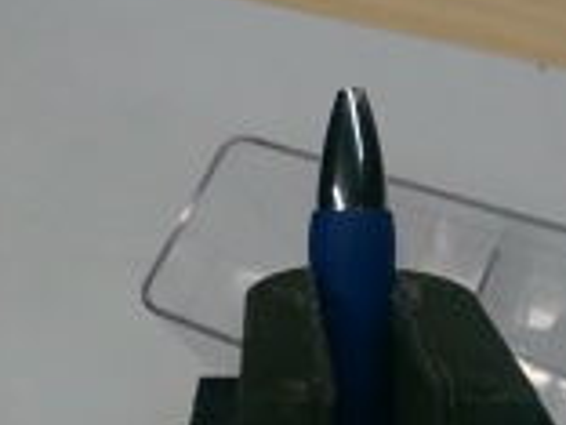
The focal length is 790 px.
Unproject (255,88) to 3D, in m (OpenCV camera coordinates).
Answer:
(-0.013, -0.058, 0.383)

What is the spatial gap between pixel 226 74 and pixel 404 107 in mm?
91

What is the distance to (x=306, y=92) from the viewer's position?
37.5 cm

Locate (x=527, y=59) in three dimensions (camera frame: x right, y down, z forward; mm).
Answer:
(116, -71, 381)

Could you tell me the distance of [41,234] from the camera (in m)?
0.369

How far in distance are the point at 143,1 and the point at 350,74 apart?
12.9cm

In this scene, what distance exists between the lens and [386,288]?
9.9 cm

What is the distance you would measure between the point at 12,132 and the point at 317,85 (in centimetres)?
15.7

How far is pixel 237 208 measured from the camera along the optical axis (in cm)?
24.3

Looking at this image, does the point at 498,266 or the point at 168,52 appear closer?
the point at 498,266

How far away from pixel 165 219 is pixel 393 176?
0.339ft

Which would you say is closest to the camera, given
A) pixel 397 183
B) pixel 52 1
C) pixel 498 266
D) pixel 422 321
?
pixel 422 321

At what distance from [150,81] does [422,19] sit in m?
0.140

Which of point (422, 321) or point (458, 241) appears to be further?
point (458, 241)

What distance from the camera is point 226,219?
0.243 meters

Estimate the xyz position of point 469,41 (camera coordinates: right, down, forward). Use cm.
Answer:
(9.1, -8.2, 39.3)

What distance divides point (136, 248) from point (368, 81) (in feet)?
0.428

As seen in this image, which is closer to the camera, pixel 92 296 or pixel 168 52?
pixel 92 296

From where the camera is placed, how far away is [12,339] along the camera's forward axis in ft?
1.125

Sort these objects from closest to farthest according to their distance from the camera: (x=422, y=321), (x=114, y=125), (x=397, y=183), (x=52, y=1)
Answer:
(x=422, y=321), (x=397, y=183), (x=114, y=125), (x=52, y=1)

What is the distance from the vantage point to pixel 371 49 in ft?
1.243

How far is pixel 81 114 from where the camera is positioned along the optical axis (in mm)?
401

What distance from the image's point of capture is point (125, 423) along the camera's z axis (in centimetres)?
31.1
